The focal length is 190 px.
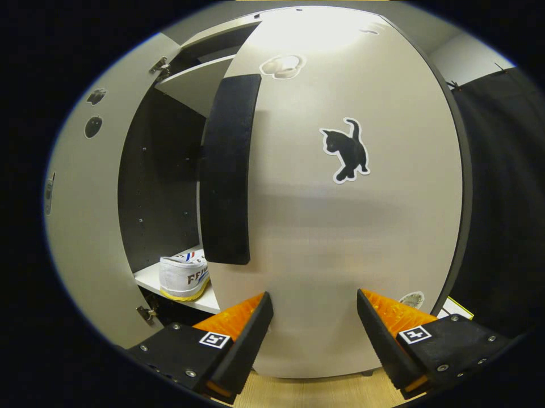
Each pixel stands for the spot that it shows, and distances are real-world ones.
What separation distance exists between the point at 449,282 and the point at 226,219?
0.351 metres

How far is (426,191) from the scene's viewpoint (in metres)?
0.164

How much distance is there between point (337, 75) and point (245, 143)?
6.80 inches

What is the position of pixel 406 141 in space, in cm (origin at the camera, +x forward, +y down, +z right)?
(16.5, -9.2, 16.1)

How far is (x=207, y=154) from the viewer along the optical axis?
153mm

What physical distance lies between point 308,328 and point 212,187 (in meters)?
0.243

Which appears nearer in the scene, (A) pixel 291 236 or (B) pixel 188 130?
(A) pixel 291 236

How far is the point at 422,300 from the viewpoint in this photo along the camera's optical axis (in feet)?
0.556

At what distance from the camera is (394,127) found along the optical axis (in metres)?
0.167

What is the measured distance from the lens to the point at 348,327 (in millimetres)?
188

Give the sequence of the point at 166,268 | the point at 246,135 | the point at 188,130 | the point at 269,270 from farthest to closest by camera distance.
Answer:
the point at 188,130 → the point at 166,268 → the point at 269,270 → the point at 246,135

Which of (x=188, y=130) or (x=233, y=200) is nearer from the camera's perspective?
(x=233, y=200)

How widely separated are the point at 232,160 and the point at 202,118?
0.457m

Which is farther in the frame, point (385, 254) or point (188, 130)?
point (188, 130)

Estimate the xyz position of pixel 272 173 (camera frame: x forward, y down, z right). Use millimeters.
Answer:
(193, -37, 0)

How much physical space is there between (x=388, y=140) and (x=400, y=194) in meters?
0.077

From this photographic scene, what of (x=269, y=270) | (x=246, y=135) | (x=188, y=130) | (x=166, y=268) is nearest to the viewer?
(x=246, y=135)

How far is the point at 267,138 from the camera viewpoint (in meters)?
0.192

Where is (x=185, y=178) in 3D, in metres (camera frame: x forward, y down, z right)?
(0.452, -0.078, -0.241)

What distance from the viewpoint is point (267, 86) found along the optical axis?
0.615ft

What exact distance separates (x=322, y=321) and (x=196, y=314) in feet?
1.263

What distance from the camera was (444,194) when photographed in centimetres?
15.8

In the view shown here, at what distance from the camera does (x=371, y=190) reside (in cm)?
17.8
